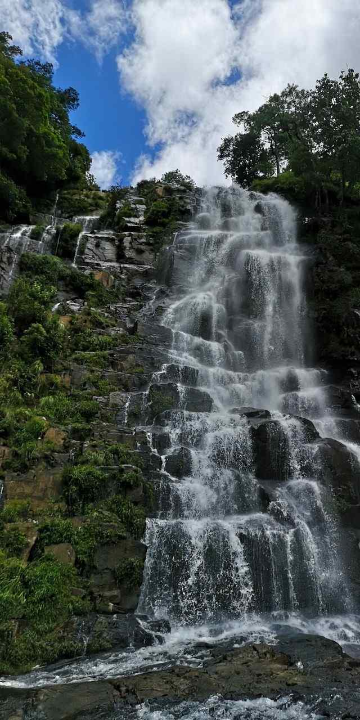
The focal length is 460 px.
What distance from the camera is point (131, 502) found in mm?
12406

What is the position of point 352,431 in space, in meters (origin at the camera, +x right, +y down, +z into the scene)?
(6.39, 2.66, 17.05)

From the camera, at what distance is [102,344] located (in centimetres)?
2041

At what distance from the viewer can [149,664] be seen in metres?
8.09

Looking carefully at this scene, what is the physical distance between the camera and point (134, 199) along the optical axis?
37.2 m

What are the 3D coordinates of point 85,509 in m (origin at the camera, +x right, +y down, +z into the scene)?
(-2.42, 3.84, 11.79)

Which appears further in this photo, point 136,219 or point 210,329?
point 136,219

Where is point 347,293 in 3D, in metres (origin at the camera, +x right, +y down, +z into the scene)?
(8.70, -3.46, 23.89)

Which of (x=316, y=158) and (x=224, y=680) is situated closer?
(x=224, y=680)

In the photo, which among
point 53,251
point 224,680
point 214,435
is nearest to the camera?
point 224,680

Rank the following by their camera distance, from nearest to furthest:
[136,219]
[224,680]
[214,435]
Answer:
[224,680] → [214,435] → [136,219]

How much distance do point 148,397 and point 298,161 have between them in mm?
20559

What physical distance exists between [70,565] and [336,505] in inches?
301

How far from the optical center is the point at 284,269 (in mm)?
25953

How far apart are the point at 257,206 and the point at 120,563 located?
90.7 ft

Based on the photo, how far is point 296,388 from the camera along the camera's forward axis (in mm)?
20141

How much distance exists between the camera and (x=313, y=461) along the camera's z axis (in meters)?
14.5

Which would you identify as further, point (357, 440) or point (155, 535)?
point (357, 440)

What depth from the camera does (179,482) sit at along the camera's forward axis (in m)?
13.5

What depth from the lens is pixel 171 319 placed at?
24047mm

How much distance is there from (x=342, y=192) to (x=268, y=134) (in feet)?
61.9

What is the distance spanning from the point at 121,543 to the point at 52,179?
107 feet

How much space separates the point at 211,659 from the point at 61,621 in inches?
127
